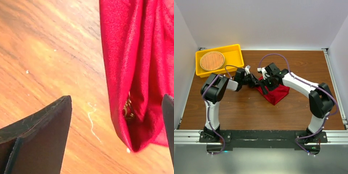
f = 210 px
**Question:** Forward distance along the tool axis, fingertips to the gold fork near 129,109? Roughly is fine.
**Answer:** 3 cm

**Question:** Say whether the arm needs to shift left or right to align with the gold fork near 129,109.
**Answer:** right

